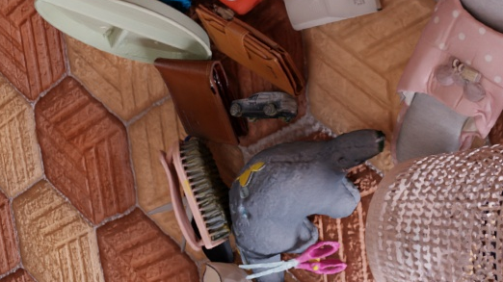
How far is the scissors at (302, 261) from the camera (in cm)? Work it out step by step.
Edges: (239, 267), (339, 260)
Actual size across the view ≈ 12.2 cm
Size in the image = √((339 - 239)² + (267 - 260)²) = 100 px
Focal length ≈ 880 px
Distance = focal length × actual size / size in the image = 880 × 12.2 / 100 = 107.4 cm
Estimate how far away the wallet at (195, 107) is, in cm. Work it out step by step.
Edges: (156, 59), (238, 144)
Actual size across the view ≈ 15.2 cm
Size in the image = √((238 - 156)² + (144 - 59)²) = 118 px
Distance = focal length × actual size / size in the image = 880 × 15.2 / 118 = 113.4 cm
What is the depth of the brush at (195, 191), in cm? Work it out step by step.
Edges: (185, 137), (217, 261)
Actual size across the view ≈ 16.8 cm
Size in the image = √((217 - 185)² + (261 - 137)²) = 128 px
Distance = focal length × actual size / size in the image = 880 × 16.8 / 128 = 115.5 cm
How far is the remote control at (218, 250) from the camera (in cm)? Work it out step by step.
Edges: (218, 197), (233, 262)
Actual size across the view ≈ 9.2 cm
Size in the image = √((233 - 218)² + (262 - 197)²) = 67 px
Distance = focal length × actual size / size in the image = 880 × 9.2 / 67 = 120.8 cm
